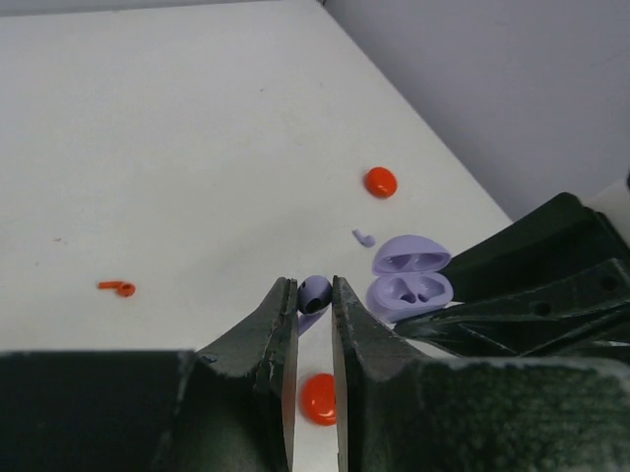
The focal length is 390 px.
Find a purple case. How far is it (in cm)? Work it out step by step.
Pixel: (408, 289)
Edge pixels: (406, 235), (410, 315)
Apparent size = sqrt((410 - 406)^2 + (315 - 235)^2) = 80 px
Physical size: about 4.5 cm
Depth = focal length * physical size / apparent size = 390 * 4.5 / 80 = 21.9 cm
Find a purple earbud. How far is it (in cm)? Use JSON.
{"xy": [316, 289], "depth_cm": 14.7}
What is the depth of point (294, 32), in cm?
67.7
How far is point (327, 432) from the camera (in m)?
0.378
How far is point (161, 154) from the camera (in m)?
0.449
